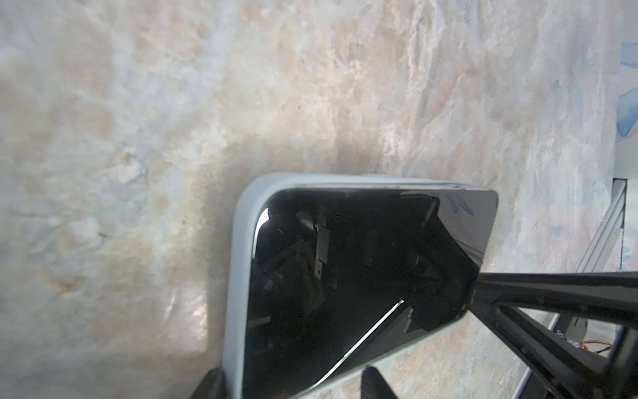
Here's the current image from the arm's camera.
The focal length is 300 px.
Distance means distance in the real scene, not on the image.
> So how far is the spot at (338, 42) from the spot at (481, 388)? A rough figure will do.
Around 25cm
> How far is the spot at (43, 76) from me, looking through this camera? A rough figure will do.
Around 6cm
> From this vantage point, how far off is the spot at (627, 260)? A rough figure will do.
Around 53cm
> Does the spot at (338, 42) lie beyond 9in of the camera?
Nope
